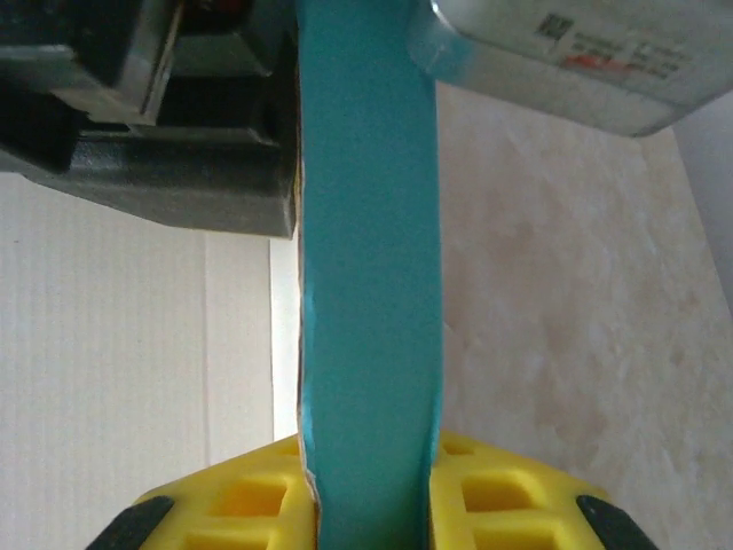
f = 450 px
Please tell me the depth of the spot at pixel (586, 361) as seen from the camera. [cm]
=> 28.3 centimetres.
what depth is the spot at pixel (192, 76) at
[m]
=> 0.067 metres.
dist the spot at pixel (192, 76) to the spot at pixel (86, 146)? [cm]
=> 3.3 centimetres.
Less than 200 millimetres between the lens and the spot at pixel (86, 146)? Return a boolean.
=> True
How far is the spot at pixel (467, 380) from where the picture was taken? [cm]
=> 24.0 centimetres.
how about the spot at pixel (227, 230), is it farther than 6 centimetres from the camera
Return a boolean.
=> True
